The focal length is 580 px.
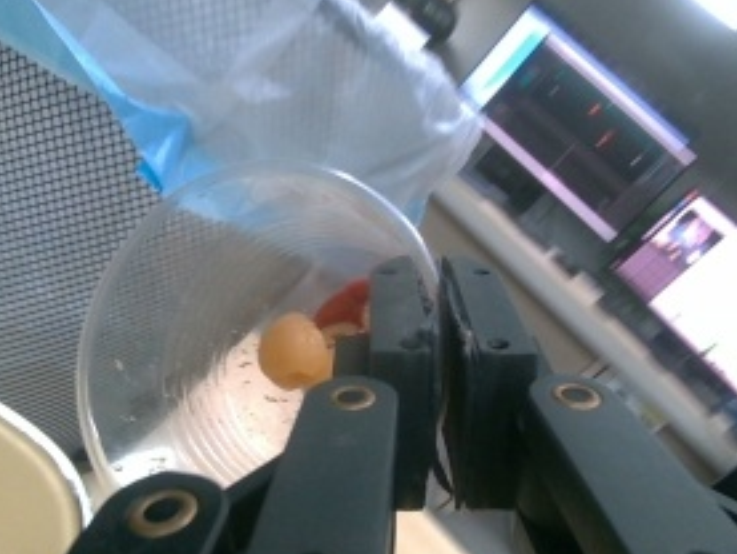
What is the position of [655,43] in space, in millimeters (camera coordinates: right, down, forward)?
(1310, -1062, 2583)

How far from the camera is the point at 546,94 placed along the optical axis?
1.75 m

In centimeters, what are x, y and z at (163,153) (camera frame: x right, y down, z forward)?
(-6.0, -3.6, 16.9)

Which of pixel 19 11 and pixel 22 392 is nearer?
pixel 19 11

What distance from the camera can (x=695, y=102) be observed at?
2.58 m

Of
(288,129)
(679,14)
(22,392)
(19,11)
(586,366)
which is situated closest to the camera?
(19,11)

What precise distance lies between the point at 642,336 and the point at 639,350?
0.19 metres

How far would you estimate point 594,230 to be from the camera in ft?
5.87

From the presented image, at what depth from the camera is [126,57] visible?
162 millimetres

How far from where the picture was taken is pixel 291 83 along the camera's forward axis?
0.580ft

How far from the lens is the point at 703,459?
4.661 feet

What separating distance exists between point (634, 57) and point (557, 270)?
1.61 meters

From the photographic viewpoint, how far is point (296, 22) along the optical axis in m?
0.17

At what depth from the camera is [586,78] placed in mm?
1709

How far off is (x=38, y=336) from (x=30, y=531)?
10.5cm

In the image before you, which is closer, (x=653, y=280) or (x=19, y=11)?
(x=19, y=11)

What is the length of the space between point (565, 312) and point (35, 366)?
139.7 centimetres

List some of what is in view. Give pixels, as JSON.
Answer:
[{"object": "small tan ball", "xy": [294, 350]}, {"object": "cup", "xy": [190, 344]}]
